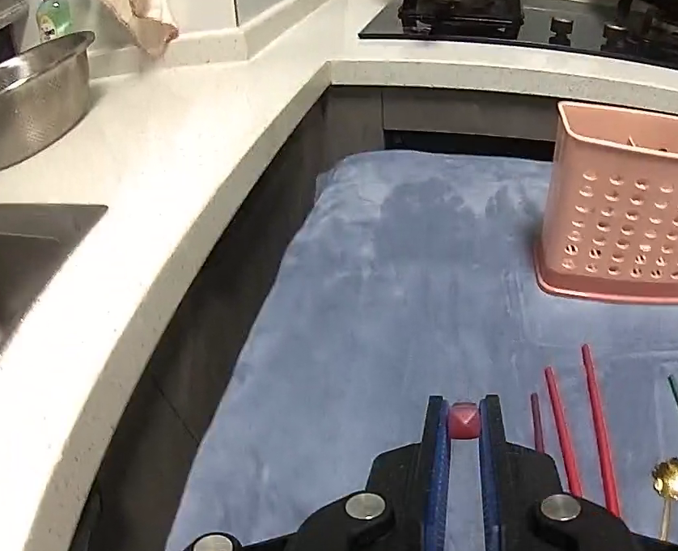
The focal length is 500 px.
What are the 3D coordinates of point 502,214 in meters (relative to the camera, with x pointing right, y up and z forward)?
(0.160, 0.061, 0.469)

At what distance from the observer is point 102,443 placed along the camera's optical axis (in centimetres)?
30.3

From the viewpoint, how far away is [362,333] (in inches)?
15.15

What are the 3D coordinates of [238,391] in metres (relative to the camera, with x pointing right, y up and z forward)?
(-0.078, -0.085, 0.362)

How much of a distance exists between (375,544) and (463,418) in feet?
0.196

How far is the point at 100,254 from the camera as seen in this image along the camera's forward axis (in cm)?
40.1

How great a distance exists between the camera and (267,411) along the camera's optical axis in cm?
34.7

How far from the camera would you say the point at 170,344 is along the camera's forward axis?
0.418m

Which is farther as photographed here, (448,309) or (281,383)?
(448,309)

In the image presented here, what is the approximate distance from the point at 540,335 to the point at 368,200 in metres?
0.228

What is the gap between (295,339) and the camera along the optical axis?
1.276ft

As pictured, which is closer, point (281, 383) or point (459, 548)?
point (459, 548)

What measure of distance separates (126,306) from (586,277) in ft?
1.180

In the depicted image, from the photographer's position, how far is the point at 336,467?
0.308 meters

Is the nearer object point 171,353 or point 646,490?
point 646,490

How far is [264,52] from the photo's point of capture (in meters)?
0.752

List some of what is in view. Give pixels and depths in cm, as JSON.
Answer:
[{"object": "small gold spoon", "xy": [670, 483], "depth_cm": 24.2}, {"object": "dark red chopstick", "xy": [464, 424], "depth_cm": 12.2}, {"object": "blue-grey mat", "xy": [380, 257], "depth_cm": 44.4}, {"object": "pink perforated holder", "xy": [656, 216], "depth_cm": 30.7}]

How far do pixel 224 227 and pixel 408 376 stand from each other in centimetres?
23.3
